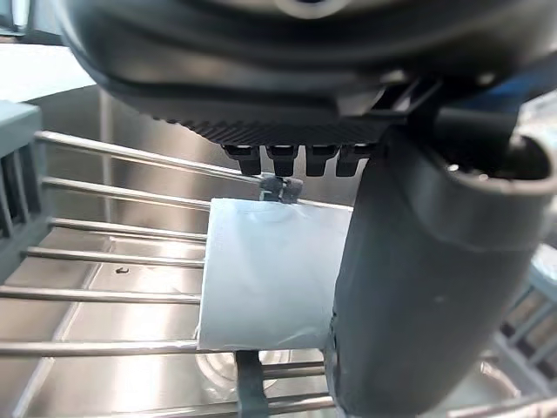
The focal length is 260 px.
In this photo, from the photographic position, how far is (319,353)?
108 millimetres

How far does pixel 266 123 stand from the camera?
0.062 metres

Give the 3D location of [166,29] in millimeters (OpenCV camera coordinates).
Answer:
(-20, -31, 41)

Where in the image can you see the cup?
[269,269]

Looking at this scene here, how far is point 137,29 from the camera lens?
4.2 centimetres

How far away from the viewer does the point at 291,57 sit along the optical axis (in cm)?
4.5

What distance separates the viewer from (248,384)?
95 millimetres

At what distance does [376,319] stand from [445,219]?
0.029 metres

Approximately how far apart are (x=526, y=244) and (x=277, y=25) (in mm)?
56

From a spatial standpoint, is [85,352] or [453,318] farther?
[85,352]

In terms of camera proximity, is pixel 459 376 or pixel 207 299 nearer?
pixel 459 376

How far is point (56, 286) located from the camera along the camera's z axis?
0.197 m

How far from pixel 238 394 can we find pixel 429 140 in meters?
0.099

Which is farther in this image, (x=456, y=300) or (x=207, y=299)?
(x=207, y=299)

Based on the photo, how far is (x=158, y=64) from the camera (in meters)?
0.046

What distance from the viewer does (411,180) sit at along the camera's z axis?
4.9cm

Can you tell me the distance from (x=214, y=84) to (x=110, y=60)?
0.059ft

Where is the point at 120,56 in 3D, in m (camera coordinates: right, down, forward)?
(-0.030, -0.029, 0.045)
